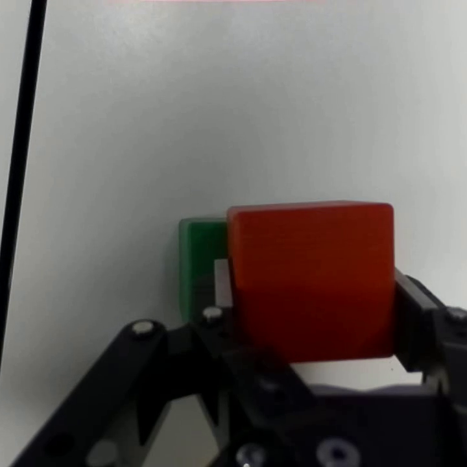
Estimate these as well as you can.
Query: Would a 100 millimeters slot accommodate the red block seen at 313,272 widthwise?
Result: Yes.
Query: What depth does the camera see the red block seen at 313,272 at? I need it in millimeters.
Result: Depth: 144 millimeters.
